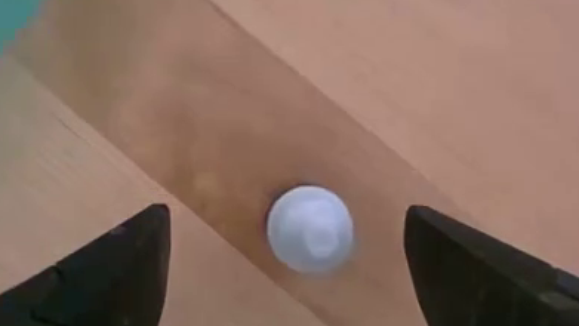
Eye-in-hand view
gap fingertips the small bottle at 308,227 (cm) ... 1.2
